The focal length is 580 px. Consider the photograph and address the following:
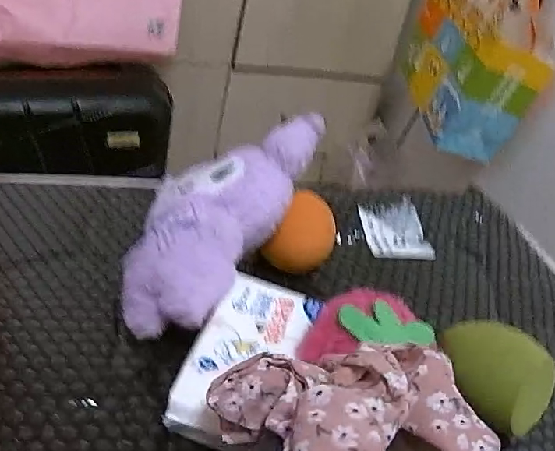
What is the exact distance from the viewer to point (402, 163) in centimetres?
117.7

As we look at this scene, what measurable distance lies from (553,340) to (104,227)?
0.252m

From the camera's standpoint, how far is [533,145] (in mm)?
807

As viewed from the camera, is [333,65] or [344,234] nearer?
[344,234]

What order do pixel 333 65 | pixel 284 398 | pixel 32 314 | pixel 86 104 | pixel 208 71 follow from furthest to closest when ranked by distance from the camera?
pixel 333 65
pixel 208 71
pixel 86 104
pixel 32 314
pixel 284 398

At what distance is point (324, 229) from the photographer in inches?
11.29

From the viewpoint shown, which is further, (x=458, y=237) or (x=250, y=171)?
(x=458, y=237)

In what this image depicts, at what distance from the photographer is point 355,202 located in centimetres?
35.9

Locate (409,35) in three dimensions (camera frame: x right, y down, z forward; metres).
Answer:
(0.265, -0.400, 1.144)

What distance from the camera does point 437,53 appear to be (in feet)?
2.865

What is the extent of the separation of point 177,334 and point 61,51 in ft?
2.289

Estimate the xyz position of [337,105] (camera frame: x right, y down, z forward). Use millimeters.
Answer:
(122, -255, 1212)

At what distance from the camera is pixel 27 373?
20.8cm

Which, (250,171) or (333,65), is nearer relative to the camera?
(250,171)

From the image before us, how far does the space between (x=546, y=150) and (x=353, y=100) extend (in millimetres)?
513

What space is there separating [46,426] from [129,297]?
0.215ft

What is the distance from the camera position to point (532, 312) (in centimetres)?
31.0

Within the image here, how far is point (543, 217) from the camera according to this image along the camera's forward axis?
0.787 metres

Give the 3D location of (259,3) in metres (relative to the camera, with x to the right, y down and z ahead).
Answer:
(-0.037, -0.413, 1.026)

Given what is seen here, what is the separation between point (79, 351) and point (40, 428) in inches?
1.64

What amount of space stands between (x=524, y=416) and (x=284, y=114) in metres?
1.025

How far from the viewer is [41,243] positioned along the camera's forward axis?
0.279m

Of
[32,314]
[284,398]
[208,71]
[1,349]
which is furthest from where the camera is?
[208,71]
